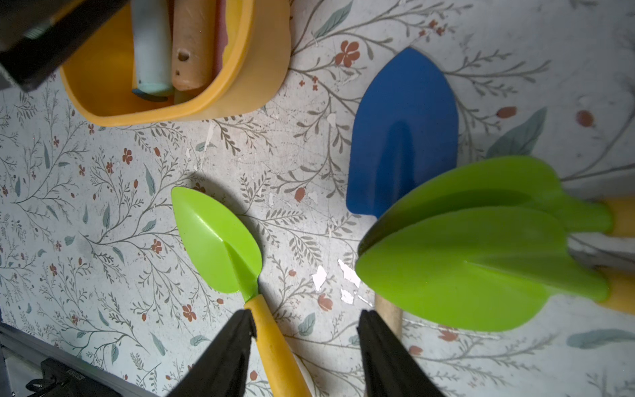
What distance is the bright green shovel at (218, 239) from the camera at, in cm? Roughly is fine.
20 cm.

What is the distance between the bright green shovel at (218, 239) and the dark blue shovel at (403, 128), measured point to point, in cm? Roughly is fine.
17 cm.

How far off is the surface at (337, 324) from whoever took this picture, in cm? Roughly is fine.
18 cm.

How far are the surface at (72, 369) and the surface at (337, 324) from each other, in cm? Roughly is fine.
47 cm.

